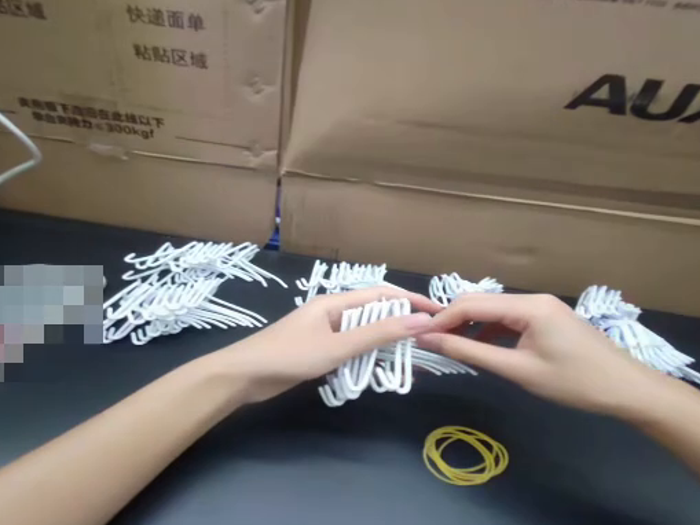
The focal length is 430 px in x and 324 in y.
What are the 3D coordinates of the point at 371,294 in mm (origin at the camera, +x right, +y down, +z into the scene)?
(14, 28, 271)

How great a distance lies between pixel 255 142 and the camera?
441 mm

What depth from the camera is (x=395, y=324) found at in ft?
0.777

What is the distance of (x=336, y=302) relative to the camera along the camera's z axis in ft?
0.871

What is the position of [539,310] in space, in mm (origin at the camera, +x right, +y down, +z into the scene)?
(98, 33, 221)

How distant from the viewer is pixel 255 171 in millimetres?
463

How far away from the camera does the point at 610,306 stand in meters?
0.417

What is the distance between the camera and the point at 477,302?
0.783 ft

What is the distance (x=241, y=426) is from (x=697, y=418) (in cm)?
25.4

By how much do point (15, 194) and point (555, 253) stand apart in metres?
0.635

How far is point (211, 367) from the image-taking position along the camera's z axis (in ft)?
0.735

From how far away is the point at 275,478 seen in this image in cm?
25.5

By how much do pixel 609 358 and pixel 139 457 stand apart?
0.774 ft

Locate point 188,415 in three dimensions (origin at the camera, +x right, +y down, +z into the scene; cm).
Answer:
(-8.4, 10.6, 21.7)

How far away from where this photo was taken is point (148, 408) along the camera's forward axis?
0.685ft
